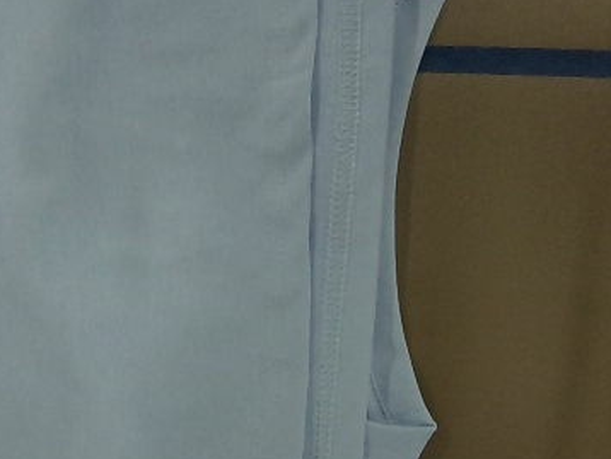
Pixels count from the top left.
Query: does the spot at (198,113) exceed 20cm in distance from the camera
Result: yes
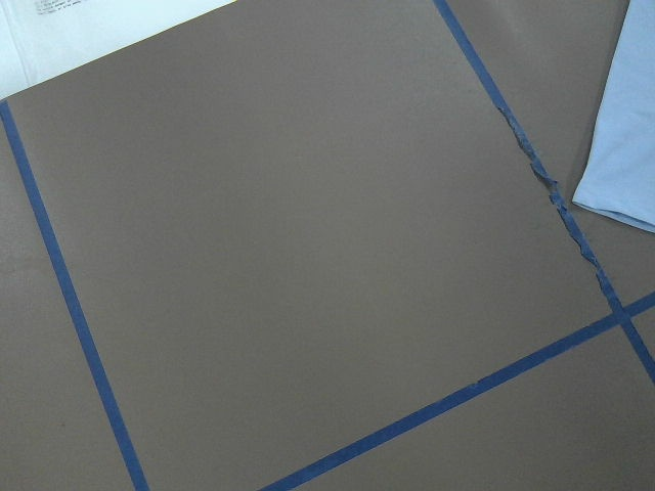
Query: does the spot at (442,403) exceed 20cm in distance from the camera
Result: yes
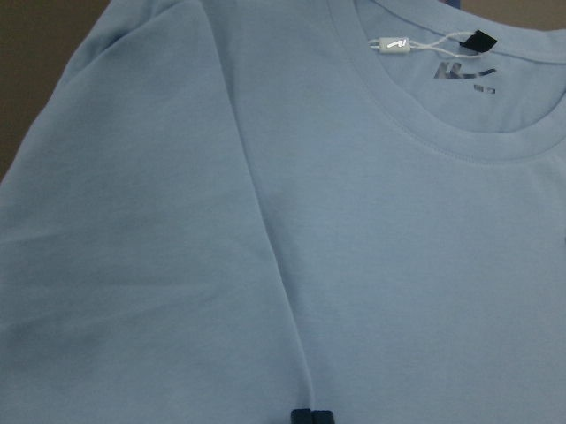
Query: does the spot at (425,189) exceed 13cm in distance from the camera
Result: yes
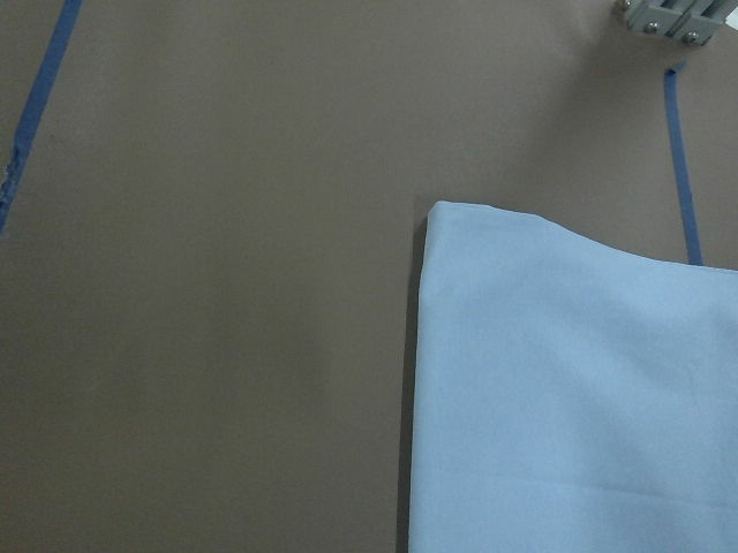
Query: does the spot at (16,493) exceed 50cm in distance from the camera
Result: no
